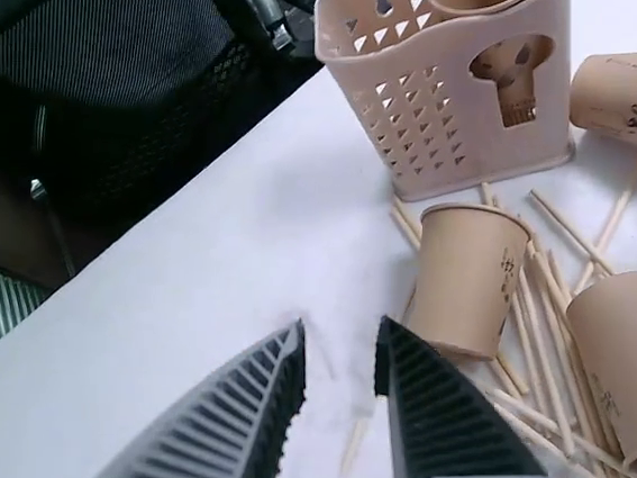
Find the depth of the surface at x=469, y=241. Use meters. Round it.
0.29
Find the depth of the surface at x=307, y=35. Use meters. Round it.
0.76
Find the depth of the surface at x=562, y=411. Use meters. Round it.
0.28
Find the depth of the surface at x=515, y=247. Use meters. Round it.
0.30
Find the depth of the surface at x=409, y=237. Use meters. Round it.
0.37
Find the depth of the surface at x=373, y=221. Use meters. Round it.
0.38
